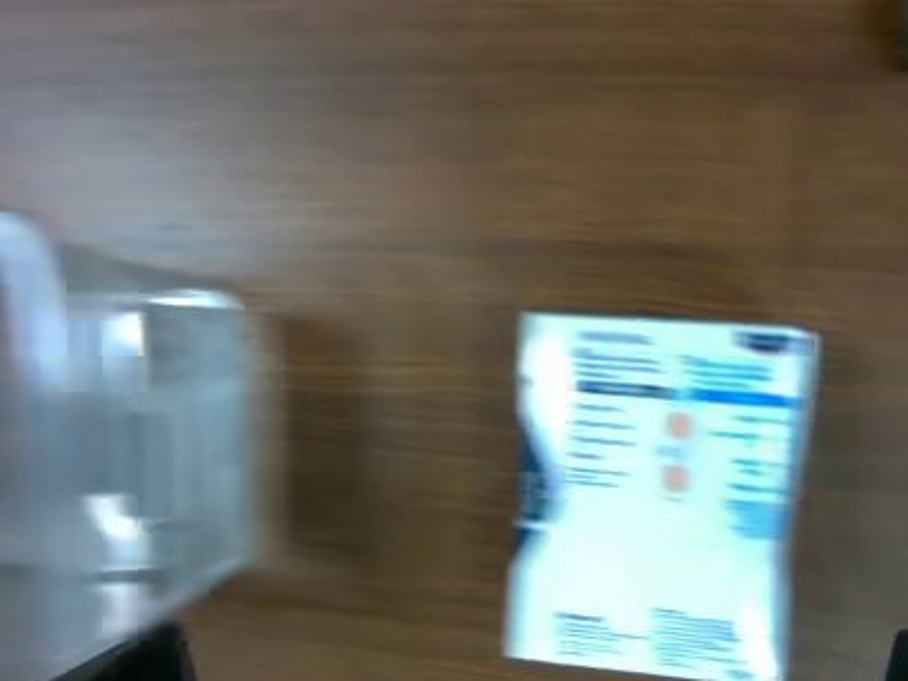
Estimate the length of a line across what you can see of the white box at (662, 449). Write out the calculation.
Real size ≈ 11.0 cm
Opposite edges: (649, 675), (670, 320)
Size in the image = √((670 − 649)² + (675 − 320)²) = 356 px
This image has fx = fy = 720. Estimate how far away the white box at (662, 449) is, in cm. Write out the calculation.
Depth = focal length × real size ÷ size in the image = 720 × 11.0 ÷ 356 = 22.2 cm
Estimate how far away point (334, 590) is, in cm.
27.2
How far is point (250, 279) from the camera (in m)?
0.27
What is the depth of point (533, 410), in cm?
21.4
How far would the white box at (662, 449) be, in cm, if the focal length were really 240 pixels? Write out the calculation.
Depth = focal length × real size ÷ size in the image = 240 × 11.0 ÷ 356 = 7.4 cm
